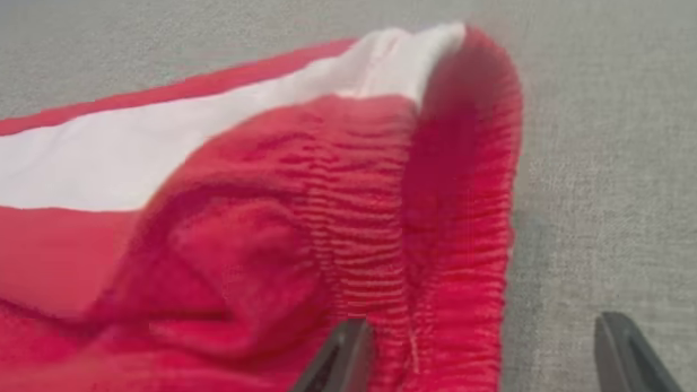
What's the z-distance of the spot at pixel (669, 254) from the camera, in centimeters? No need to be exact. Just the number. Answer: 13
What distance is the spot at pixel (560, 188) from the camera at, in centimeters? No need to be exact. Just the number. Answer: 16
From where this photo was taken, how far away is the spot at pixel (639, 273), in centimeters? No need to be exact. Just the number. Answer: 13
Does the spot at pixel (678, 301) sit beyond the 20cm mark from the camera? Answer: No.
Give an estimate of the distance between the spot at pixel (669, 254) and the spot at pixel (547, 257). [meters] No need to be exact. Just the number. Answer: 0.03
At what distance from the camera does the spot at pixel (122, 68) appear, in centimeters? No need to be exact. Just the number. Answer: 31
